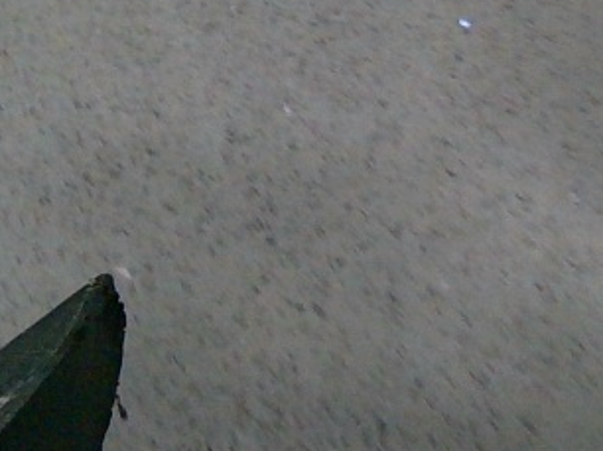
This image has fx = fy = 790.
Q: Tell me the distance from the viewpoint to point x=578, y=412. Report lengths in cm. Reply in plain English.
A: Point x=578, y=412 sits about 21.4 cm away.
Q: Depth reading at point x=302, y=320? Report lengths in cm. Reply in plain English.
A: Roughly 24.1 cm.
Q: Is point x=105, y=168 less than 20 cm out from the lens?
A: no
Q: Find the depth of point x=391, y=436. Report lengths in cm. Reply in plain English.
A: About 21.9 cm from the camera.
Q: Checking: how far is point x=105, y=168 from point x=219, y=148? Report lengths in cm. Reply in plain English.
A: Best guess: 4.1 cm.
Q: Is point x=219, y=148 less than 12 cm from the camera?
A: no
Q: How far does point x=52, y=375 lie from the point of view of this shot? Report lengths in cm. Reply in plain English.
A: The depth is 8.5 cm.
